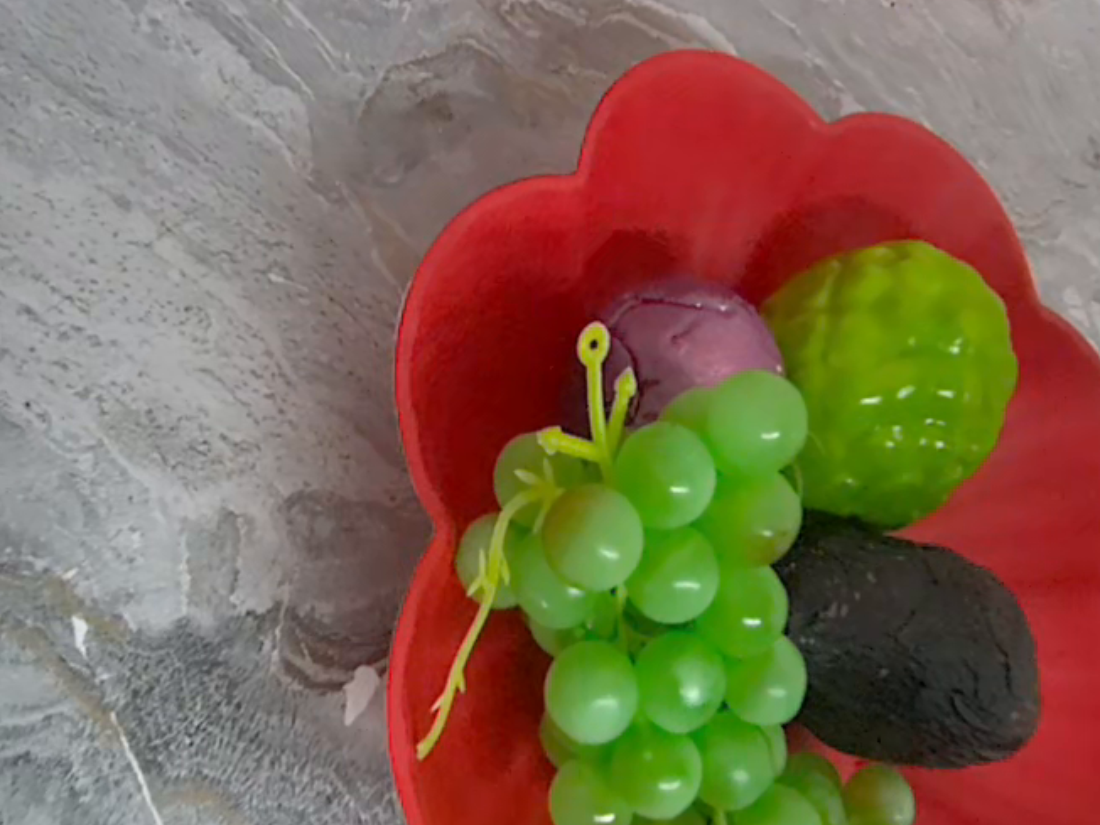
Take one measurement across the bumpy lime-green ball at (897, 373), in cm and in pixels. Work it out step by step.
Physical size ≈ 6.6 cm
Edge pixels: (872, 246), (927, 515)
Size in pixels = √((927 − 872)² + (515 − 246)²) = 275 px
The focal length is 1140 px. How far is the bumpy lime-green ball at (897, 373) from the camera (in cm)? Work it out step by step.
Distance = focal length × physical size ÷ size in pixels = 1140 × 6.6 ÷ 275 = 27.4 cm
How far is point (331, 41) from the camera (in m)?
0.30
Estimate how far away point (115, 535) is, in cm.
24.3
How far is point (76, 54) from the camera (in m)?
0.26
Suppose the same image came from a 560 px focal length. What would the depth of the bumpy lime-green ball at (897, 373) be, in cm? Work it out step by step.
Distance = focal length × physical size ÷ size in pixels = 560 × 6.6 ÷ 275 = 13.4 cm
